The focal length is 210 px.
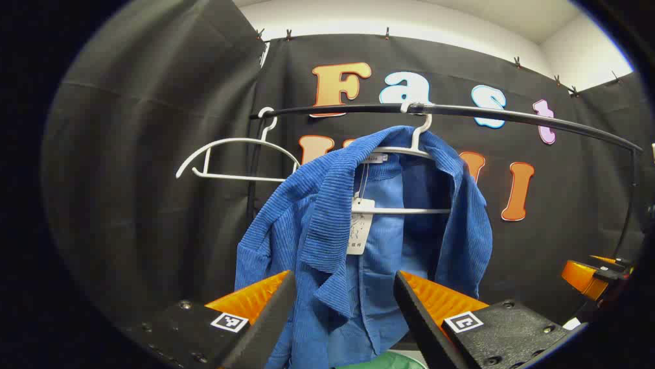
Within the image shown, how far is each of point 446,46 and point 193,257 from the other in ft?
5.275

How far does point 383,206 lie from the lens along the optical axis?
0.298m

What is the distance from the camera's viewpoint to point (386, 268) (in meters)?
0.298

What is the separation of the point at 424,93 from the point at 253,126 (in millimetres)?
801

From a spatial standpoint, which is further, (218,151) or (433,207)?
(218,151)

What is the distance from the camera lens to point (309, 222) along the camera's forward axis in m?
0.250

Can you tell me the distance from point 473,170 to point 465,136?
16.0cm

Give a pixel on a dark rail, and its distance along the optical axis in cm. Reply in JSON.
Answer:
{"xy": [453, 109], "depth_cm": 24.5}

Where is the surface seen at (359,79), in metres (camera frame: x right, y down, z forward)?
(0.134, -0.526, 0.800)

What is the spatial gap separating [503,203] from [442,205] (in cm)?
67.5

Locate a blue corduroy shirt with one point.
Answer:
(349, 243)

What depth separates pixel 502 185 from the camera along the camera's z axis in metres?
0.663

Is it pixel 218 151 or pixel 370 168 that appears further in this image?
pixel 218 151

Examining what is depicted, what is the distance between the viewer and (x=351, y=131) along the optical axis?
2.626 feet

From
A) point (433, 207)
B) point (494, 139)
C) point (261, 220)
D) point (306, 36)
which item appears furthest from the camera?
point (306, 36)

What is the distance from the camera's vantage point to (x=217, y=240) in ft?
2.726

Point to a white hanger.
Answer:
(411, 151)

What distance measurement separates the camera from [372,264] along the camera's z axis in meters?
0.304

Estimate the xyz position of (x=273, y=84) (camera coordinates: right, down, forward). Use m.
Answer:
(-0.286, -0.565, 0.914)

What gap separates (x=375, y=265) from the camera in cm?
30.2
